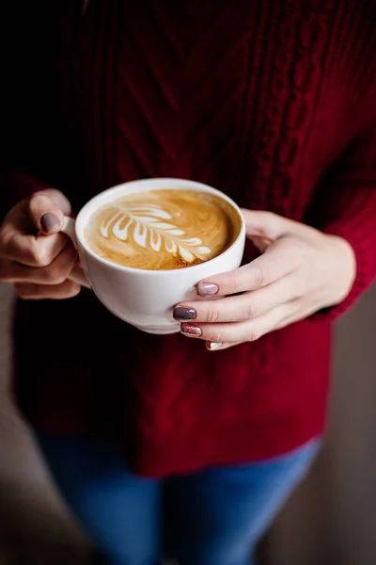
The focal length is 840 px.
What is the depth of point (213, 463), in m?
0.926
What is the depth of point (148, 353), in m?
0.791
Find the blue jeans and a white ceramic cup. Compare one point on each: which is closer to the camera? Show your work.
Blue jeans: at (184, 503), depth: about 102.9 cm
White ceramic cup: at (142, 283), depth: about 58.6 cm
Compare the depths: 58.6 < 102.9
Closer to the camera: white ceramic cup
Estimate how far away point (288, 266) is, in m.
0.647
